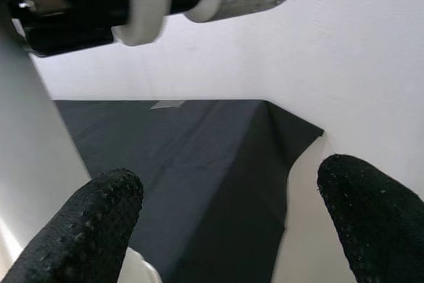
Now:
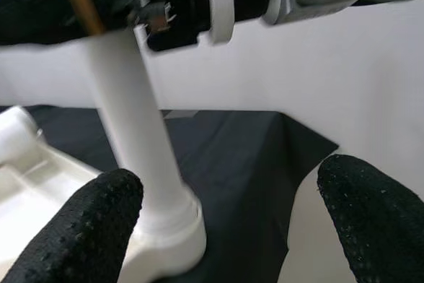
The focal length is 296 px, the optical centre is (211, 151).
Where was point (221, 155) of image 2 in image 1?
[205, 142]
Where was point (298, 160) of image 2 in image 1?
[284, 147]
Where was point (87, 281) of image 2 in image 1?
on the gripper
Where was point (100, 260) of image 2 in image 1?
on the gripper
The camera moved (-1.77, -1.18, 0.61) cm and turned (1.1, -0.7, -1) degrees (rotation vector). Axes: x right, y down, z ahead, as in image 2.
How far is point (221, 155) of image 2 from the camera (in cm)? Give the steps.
Match in image 1: (205, 142)
Lens distortion: small
Without the rotation = (205, 142) rotated by (-1.1, 0.7, 1) degrees = (209, 148)
Parallax in x = 209 - 221 = -12 px
Pixels from centre = 209 - 211 = -2 px
Depth = (focal length * move right - pixels from centre * move ahead) / parallax = (296 * (-1.77) - (-2) * 0.61) / (-12) = (-523.92 - (-1.22)) / (-12) = -522.7 / (-12) = 43.6 cm
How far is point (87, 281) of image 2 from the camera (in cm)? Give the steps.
Match in image 1: it moves with the camera, so can't triangulate
Depth ≈ 6.5 cm
